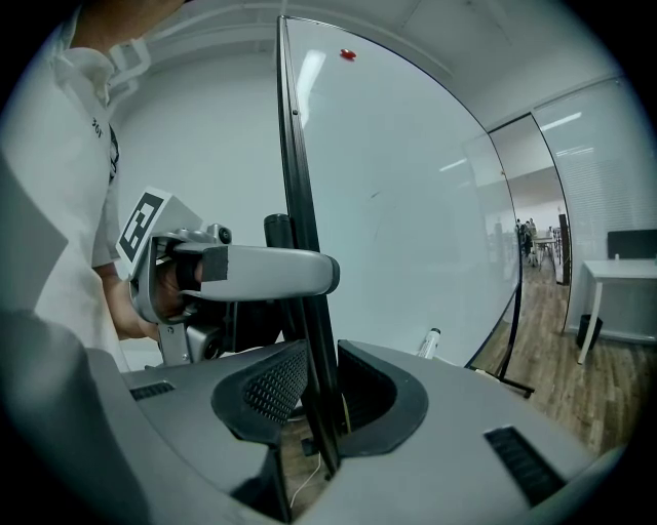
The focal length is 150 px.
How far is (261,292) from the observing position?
0.084m

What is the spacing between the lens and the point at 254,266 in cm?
8.2

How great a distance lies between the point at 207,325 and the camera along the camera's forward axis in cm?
10.3

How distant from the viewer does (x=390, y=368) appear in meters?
0.065

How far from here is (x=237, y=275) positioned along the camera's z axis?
78mm

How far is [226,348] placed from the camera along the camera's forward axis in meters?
0.114

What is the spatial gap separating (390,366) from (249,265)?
93 millimetres

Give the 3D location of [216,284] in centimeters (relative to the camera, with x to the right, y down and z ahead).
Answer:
(-6.0, 1.2, 7.3)

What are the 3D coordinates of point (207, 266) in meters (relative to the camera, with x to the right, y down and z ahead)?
(-0.066, 0.002, 0.073)

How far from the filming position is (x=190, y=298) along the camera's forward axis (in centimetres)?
9.9

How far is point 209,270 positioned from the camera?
0.073 m

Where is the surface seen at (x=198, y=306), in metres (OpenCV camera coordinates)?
(-0.106, 0.036, 0.104)

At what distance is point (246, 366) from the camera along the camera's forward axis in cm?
6.3
